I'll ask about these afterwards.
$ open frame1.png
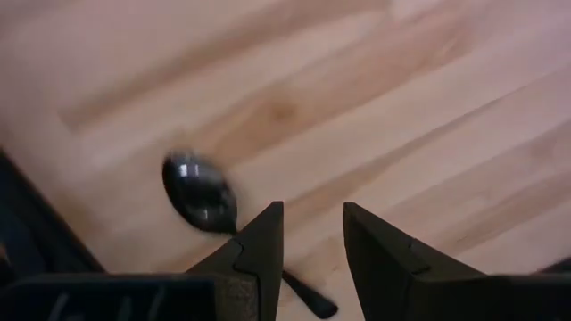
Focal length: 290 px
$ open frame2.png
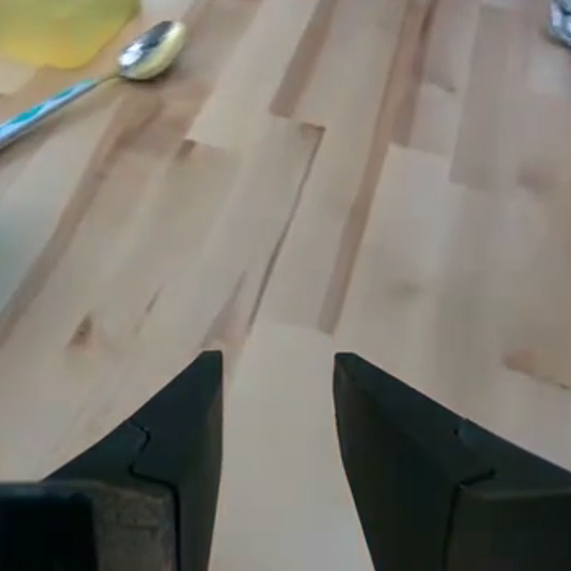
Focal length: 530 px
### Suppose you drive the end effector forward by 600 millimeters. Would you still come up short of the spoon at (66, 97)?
nope

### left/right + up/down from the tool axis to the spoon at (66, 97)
126 millimeters to the left / 50 millimeters up

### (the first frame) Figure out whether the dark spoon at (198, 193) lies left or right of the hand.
left

